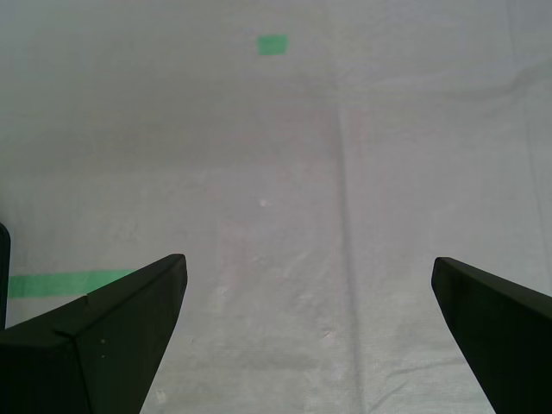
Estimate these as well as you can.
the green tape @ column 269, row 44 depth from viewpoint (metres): 0.313
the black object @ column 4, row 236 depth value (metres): 0.282
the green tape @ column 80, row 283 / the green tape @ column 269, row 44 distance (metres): 0.273
